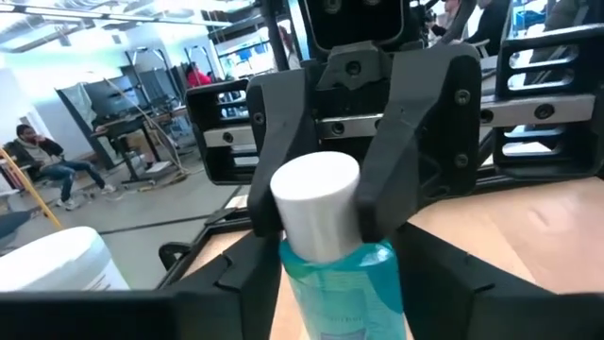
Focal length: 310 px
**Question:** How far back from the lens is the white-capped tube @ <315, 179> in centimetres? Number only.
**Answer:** 7.5

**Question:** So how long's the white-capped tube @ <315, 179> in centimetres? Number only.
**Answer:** 2.9

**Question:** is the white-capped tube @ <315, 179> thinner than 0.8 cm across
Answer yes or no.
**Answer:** No

